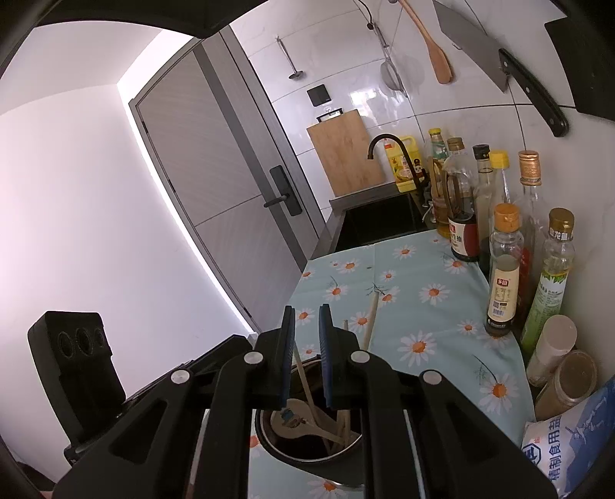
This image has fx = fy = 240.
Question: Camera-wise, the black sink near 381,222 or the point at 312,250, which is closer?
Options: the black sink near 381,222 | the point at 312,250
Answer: the black sink near 381,222

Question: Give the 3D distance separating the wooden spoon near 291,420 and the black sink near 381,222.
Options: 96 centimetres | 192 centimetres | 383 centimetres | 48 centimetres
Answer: 96 centimetres

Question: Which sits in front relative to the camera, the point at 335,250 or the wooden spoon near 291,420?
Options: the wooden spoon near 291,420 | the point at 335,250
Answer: the wooden spoon near 291,420

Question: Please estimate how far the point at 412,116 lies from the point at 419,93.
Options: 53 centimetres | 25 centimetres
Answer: 25 centimetres

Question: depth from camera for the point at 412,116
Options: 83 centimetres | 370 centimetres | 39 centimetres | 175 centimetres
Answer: 83 centimetres

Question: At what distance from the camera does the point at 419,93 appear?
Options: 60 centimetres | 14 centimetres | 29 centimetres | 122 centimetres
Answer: 60 centimetres

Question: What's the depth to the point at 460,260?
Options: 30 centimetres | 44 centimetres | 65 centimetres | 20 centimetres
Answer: 44 centimetres

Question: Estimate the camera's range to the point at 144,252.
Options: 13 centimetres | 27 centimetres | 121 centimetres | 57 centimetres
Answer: 121 centimetres

